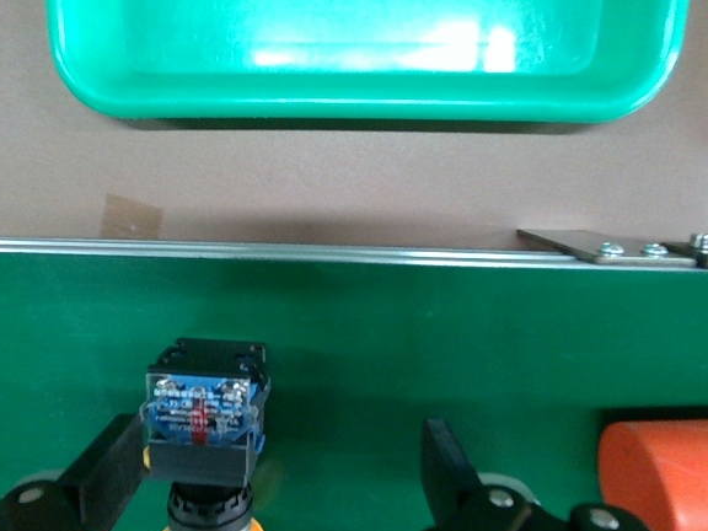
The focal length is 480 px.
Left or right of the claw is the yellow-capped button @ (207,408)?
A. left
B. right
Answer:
A
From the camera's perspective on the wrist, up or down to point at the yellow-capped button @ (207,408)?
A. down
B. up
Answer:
B
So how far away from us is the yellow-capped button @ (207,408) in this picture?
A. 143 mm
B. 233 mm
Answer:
A
